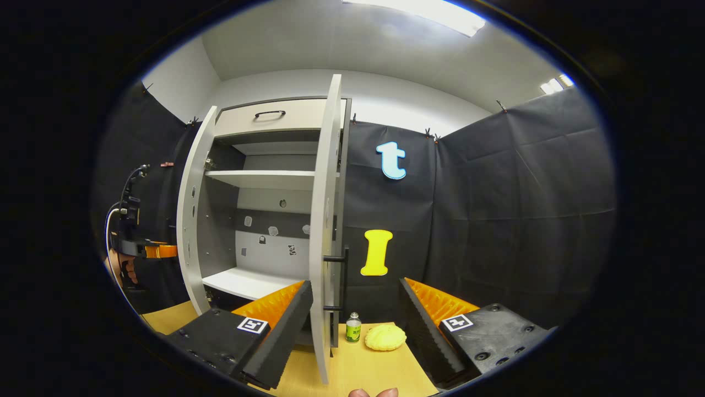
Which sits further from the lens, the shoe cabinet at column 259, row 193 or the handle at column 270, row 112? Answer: the shoe cabinet
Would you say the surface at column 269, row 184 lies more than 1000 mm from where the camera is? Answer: no
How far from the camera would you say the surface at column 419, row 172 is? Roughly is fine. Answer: 97 cm
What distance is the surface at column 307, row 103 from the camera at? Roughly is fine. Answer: 46 cm
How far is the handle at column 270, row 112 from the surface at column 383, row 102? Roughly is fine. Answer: 127 cm
